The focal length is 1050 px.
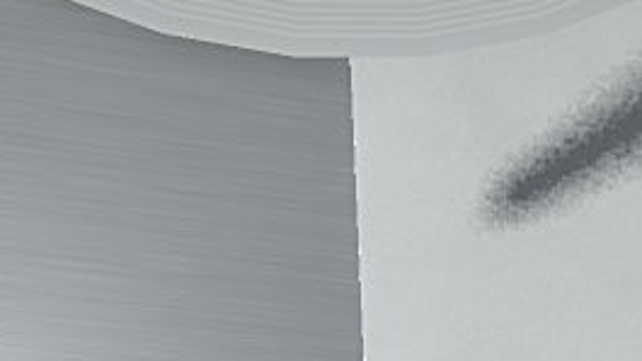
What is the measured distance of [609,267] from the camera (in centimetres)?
21.3

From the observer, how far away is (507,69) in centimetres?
21.2

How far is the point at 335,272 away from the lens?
21.2 cm

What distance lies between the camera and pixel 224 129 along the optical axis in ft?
0.692

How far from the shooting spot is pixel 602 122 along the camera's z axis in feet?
0.697
